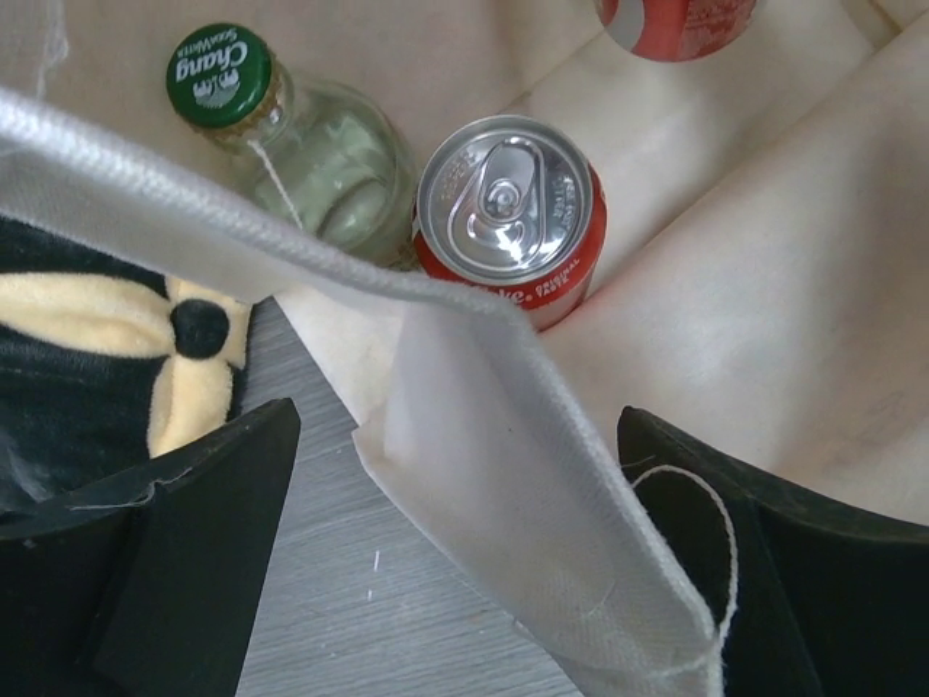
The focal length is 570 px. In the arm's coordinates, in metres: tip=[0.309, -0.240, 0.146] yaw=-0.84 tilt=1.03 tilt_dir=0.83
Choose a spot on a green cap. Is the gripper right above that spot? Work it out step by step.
Green cap: pixel (221, 68)
Going straight down, the gripper lands at: (503, 424)
Error right in the image ≈ -0.050 m
Error up in the image ≈ 0.079 m
Image right, in the arm's axes = (cos(yaw), sin(yaw)) = (cos(-0.84), sin(-0.84)) = (0.667, -0.745)
Image up, in the arm's axes = (-sin(yaw), cos(yaw)) = (0.745, 0.667)
Move = error right × image right + error up × image up = -0.050 × (0.667, -0.745) + 0.079 × (0.745, 0.667) = (0.026, 0.090) m
Target = tip + move = (0.309, -0.240) + (0.026, 0.090) = (0.335, -0.150) m
Distance to move = √(0.026² + 0.090²) = 0.094 m
Lined up (within 0.02 m)? 0.094 ≥ 0.02, so no
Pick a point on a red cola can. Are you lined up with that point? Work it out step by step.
Red cola can: pixel (511, 206)
Going straight down, the gripper lands at: (503, 424)
Error right in the image ≈ 0.013 m
Error up in the image ≈ 0.064 m
Image right, in the arm's axes = (cos(yaw), sin(yaw)) = (cos(-0.84), sin(-0.84)) = (0.667, -0.745)
Image up, in the arm's axes = (-sin(yaw), cos(yaw)) = (0.745, 0.667)
Move = error right × image right + error up × image up = 0.013 × (0.667, -0.745) + 0.064 × (0.745, 0.667) = (0.056, 0.033) m
Target = tip + move = (0.309, -0.240) + (0.056, 0.033) = (0.365, -0.207) m
Distance to move = √(0.056² + 0.033²) = 0.065 m
Lined up (within 0.02 m)? 0.065 ≥ 0.02, so no
